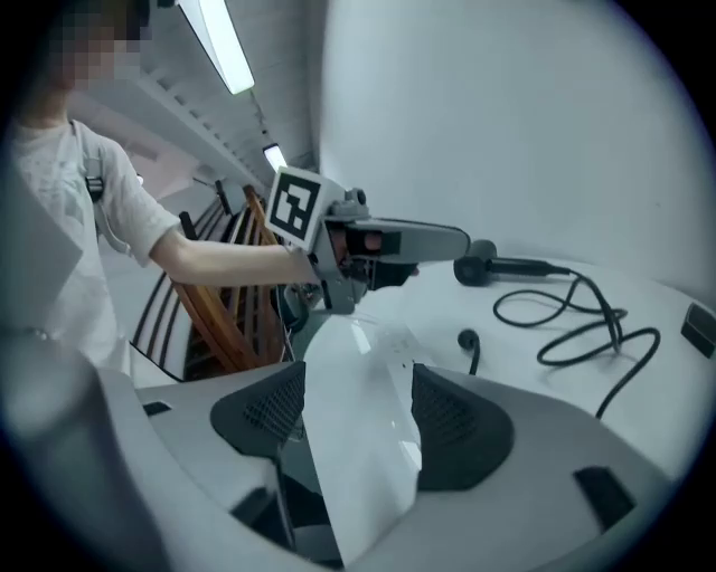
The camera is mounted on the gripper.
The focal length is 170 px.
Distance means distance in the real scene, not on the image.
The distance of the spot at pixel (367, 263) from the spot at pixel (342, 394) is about 19 cm.
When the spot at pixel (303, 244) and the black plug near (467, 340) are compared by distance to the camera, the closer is the spot at pixel (303, 244).
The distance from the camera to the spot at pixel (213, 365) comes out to 128 cm.
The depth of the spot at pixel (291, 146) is 216 cm.
